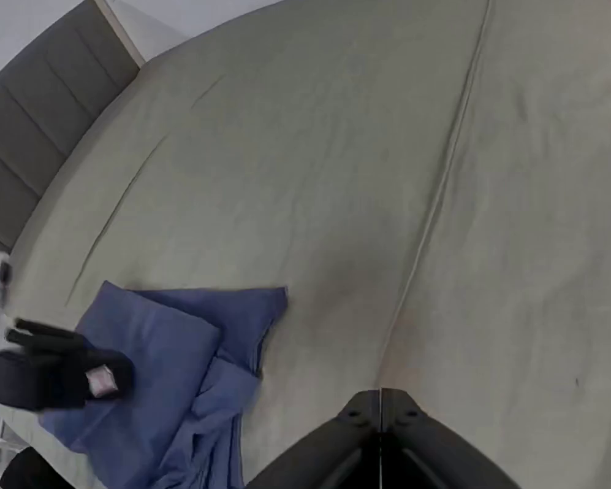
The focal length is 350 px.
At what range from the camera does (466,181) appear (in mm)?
283

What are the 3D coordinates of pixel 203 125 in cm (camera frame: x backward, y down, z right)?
(-54.9, -19.4, -17.4)

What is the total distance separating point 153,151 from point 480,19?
0.60 metres

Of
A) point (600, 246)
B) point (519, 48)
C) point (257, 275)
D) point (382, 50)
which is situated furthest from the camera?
point (382, 50)

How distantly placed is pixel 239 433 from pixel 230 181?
285 mm

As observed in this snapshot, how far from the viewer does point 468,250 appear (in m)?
0.25

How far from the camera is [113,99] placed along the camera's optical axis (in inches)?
40.97

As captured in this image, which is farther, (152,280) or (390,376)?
(152,280)

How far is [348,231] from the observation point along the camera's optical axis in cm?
30.6

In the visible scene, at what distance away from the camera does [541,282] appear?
208 mm

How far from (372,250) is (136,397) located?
24.8 cm

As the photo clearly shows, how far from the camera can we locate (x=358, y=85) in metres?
0.44

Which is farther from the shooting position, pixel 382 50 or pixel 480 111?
pixel 382 50

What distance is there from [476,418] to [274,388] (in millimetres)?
148

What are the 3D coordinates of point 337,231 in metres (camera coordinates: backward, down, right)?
(-0.311, -0.012, 0.028)

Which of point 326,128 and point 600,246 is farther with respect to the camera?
point 326,128

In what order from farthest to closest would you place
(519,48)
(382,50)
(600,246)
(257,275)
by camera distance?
(382,50) → (519,48) → (257,275) → (600,246)

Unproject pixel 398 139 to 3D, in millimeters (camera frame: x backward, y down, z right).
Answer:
(-346, -111, 95)

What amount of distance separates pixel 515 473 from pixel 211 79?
78.0 centimetres

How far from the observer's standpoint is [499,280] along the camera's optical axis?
0.22m

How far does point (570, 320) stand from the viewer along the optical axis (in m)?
0.18

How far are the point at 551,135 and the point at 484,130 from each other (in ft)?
0.23

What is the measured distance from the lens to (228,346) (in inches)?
11.17
